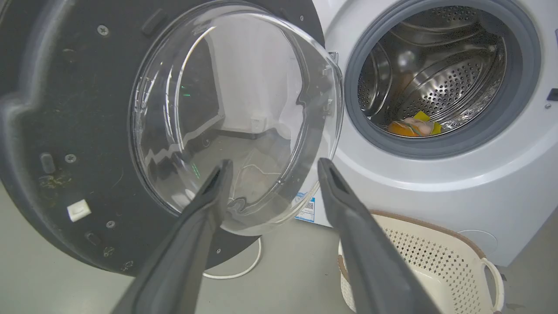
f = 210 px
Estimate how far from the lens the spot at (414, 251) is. About 56.7 centimeters.
